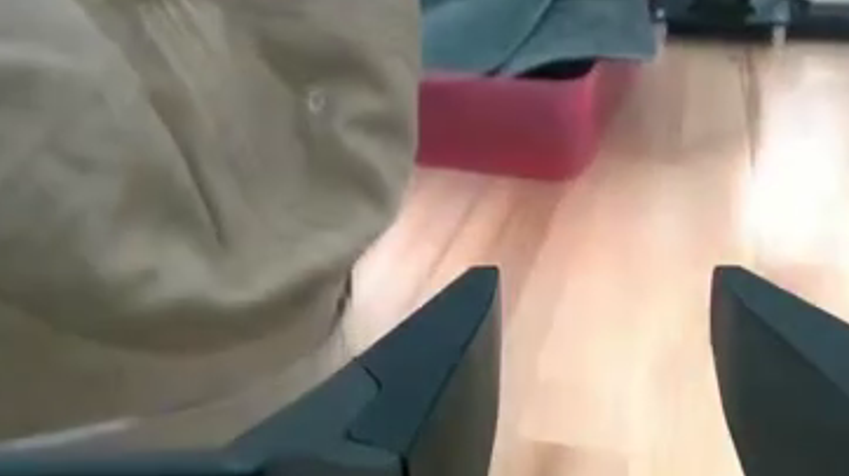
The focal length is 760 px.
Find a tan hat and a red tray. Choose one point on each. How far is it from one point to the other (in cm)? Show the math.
Tan hat: at (99, 99), depth ≈ 18.0 cm
Red tray: at (505, 127), depth ≈ 48.0 cm
Difference across the image ≈ 8.4 cm
Depth difference = 48.0 − 18.0 = 30.0 cm
Straight-line distance = √(difference across the image² + depth difference²) = √(8.4² + 30.0²) = 31.2 cm
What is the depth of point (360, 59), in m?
0.259
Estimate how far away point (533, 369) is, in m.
0.333
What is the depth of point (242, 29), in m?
0.255
